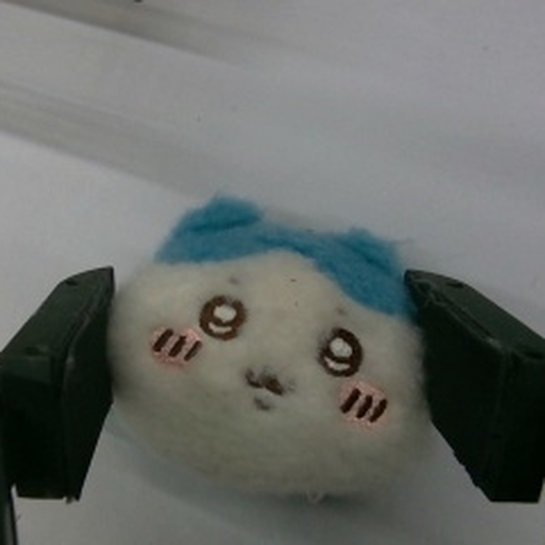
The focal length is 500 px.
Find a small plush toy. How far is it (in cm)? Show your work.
Location: (266, 357)
Edges: (114, 313), (421, 388)
Size in pixels = √((421 - 114)² + (388 - 313)²) = 316 px
Real size ≈ 4.8 cm
Depth = focal length × real size / size in pixels = 500 × 4.8 / 316 = 7.6 cm
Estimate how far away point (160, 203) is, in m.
0.132
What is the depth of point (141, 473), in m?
0.117
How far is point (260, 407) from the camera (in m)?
0.069
